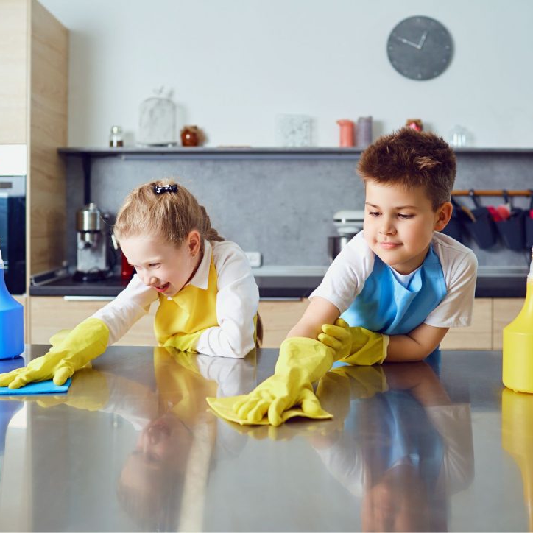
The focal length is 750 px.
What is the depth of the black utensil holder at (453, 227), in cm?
322.7
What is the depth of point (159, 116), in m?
3.242
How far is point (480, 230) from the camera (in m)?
3.232
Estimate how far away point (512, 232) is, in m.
3.229
